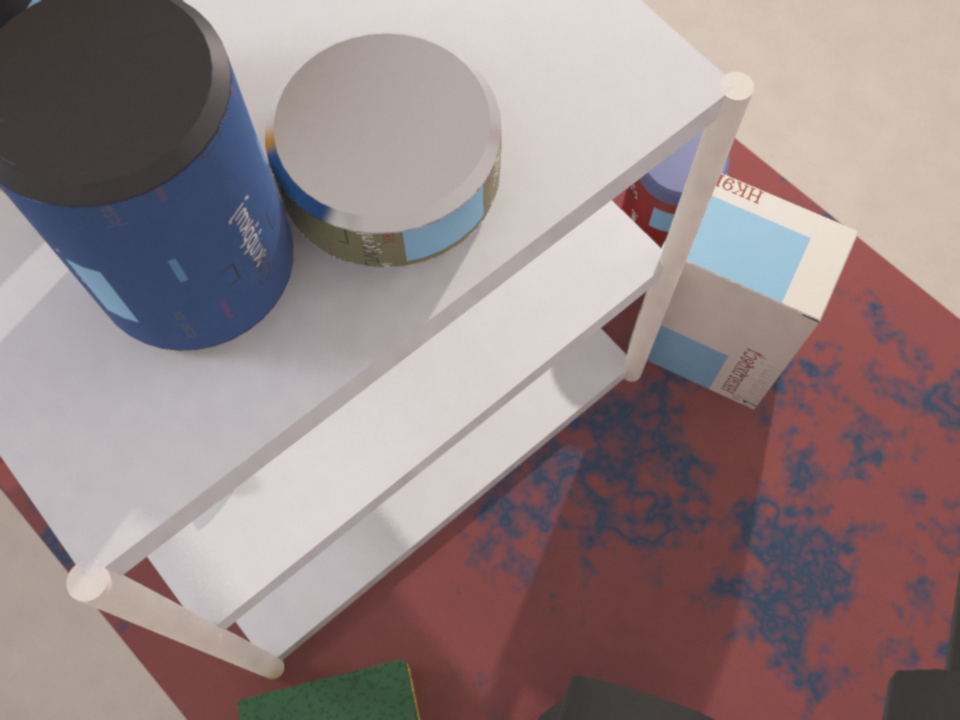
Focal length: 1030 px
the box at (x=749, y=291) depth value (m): 0.570
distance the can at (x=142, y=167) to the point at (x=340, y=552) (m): 0.415
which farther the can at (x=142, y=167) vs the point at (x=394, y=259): point at (x=394, y=259)
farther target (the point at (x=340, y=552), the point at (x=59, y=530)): point at (x=340, y=552)
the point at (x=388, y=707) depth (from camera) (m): 0.602
